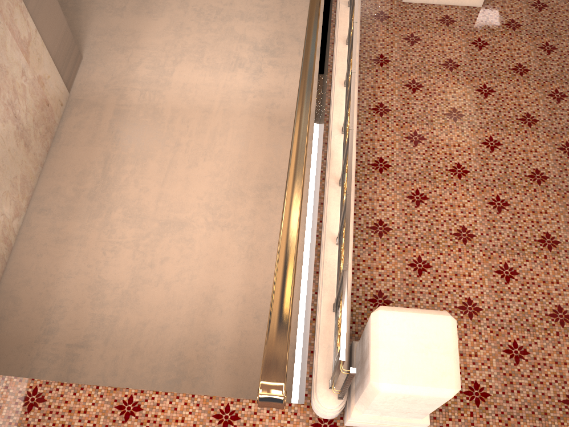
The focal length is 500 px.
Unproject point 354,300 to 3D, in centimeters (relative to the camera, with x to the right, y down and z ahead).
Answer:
(45, 55, 316)

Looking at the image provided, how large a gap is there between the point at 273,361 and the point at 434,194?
6.46 feet

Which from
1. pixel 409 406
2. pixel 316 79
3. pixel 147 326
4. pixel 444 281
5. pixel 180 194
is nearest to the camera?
pixel 409 406

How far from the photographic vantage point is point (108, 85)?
8.36m

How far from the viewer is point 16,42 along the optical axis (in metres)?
6.76

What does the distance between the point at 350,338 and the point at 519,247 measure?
1.34 m

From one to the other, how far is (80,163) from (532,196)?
6182 millimetres

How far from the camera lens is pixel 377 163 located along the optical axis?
3748 millimetres

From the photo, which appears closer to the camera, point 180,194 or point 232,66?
point 180,194

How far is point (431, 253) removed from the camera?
3.35 metres

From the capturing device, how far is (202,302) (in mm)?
6326

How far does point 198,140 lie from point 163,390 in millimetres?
3769

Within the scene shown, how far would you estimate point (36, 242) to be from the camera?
6792 mm

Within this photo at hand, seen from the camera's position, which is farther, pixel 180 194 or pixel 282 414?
pixel 180 194

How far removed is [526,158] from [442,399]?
234 cm

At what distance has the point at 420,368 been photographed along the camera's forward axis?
83.5 inches

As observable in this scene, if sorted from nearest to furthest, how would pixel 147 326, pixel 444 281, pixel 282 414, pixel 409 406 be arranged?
1. pixel 409 406
2. pixel 282 414
3. pixel 444 281
4. pixel 147 326

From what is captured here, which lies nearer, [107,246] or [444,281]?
[444,281]

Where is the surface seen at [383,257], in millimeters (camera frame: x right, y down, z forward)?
(658, 292, 3327)

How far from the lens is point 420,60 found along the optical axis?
433cm

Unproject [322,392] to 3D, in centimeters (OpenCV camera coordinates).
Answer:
(21, 95, 260)

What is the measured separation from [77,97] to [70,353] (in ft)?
13.8

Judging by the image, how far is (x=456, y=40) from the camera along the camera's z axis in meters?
4.45
